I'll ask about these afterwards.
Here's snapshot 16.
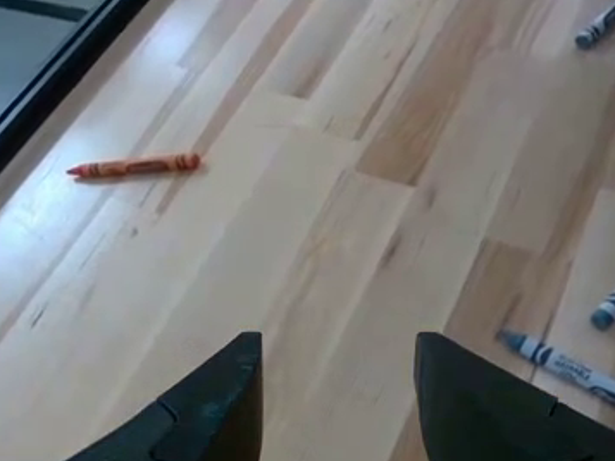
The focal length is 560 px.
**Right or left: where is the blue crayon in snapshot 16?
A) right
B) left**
A) right

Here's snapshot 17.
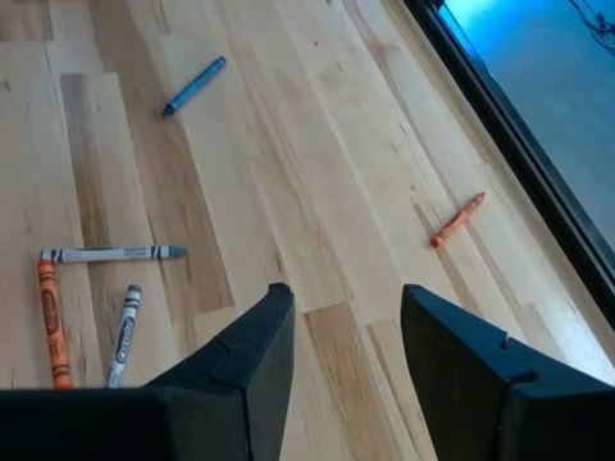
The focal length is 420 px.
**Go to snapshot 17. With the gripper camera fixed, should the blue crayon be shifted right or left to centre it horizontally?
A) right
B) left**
A) right

